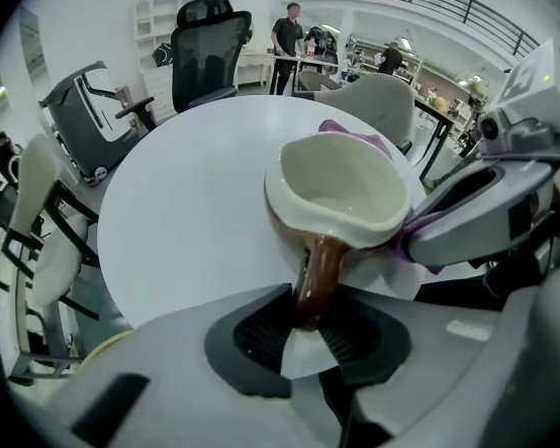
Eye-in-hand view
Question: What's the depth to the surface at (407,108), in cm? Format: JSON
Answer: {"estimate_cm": 36.2}

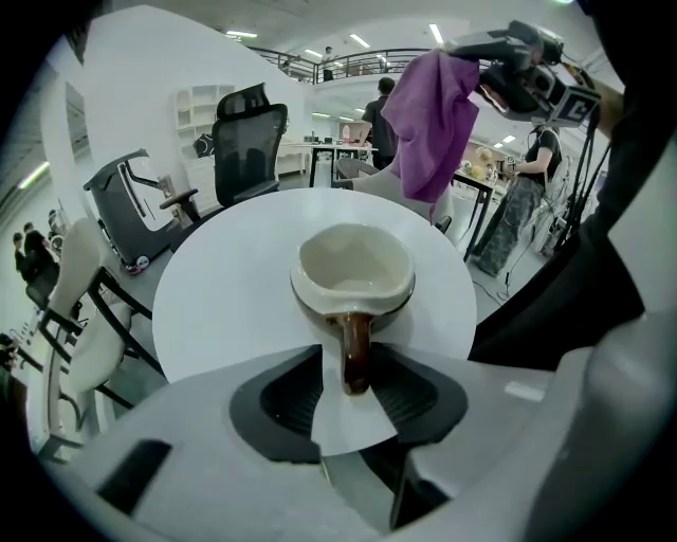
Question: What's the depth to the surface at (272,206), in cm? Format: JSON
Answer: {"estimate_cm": 33.7}

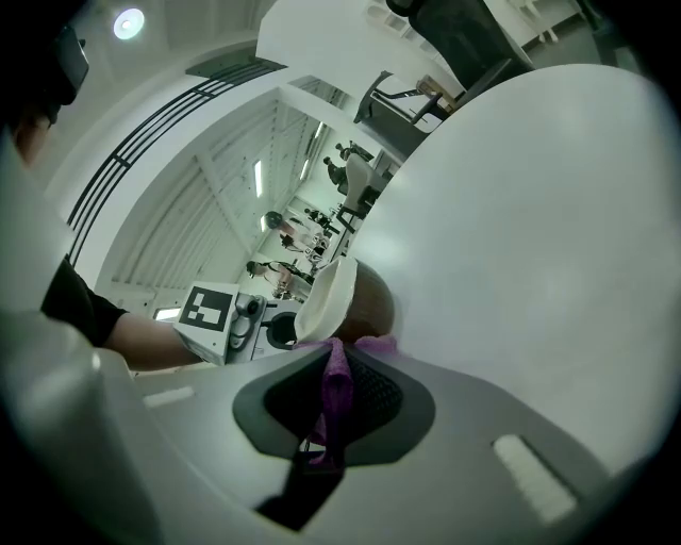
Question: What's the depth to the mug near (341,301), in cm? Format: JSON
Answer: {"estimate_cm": 12.0}

